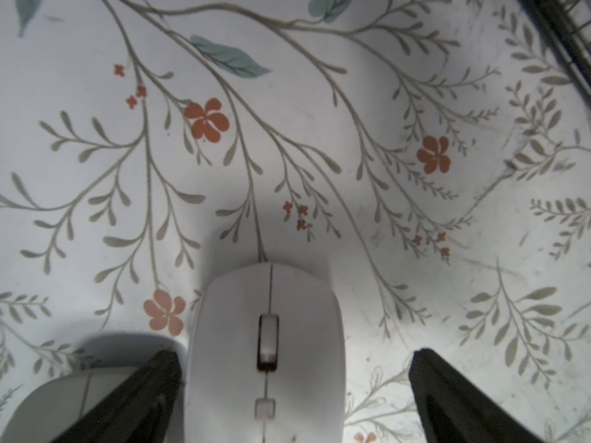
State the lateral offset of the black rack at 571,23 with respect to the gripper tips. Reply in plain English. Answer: 10.1 cm to the right, more or less.
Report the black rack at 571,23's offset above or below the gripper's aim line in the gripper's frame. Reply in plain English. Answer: Moving 10.7 cm up aligns it.
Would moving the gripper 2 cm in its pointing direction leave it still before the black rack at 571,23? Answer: Yes
